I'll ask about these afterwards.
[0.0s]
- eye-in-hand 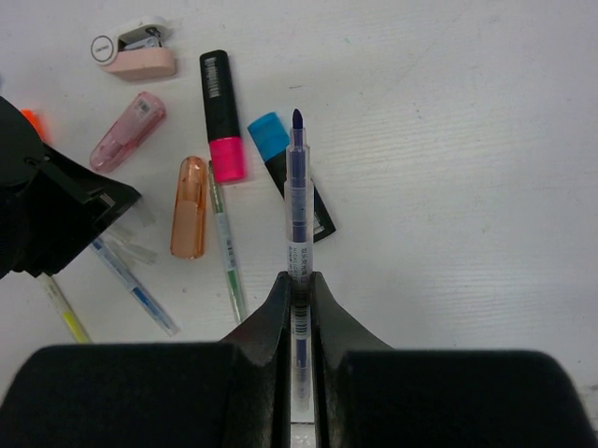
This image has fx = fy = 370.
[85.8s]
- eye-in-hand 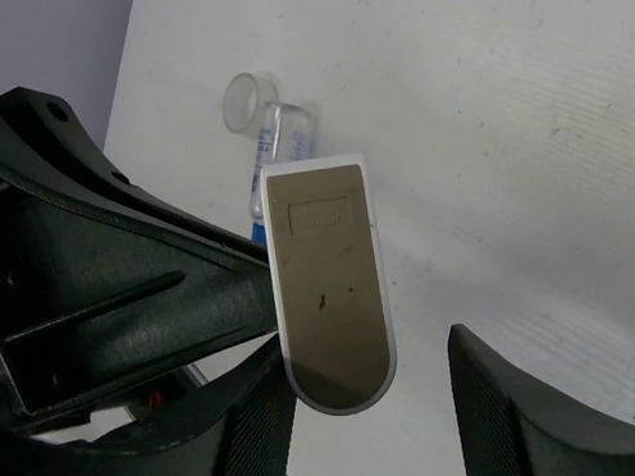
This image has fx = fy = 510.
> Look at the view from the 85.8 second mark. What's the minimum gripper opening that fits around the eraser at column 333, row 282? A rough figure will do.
approximately 3 centimetres
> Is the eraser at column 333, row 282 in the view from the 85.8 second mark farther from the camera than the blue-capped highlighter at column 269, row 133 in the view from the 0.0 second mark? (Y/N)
N
